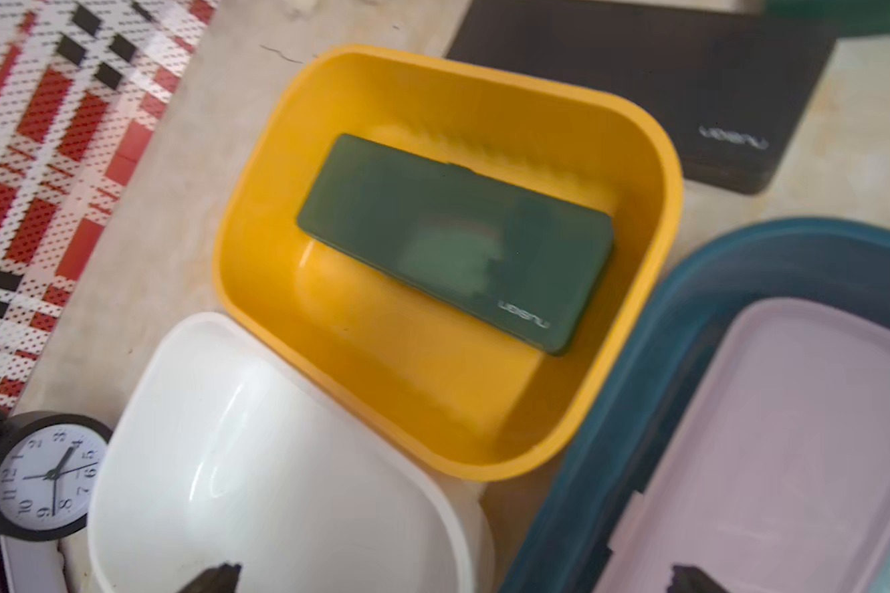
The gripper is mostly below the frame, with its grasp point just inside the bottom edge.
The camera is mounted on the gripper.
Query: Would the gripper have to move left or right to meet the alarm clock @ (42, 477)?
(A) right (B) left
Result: (B) left
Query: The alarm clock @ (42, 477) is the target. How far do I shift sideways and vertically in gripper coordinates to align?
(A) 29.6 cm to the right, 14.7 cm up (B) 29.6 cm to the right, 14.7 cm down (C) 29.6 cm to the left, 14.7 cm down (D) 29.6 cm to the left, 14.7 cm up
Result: (C) 29.6 cm to the left, 14.7 cm down
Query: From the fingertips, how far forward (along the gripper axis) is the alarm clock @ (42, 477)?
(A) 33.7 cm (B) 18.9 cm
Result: (B) 18.9 cm
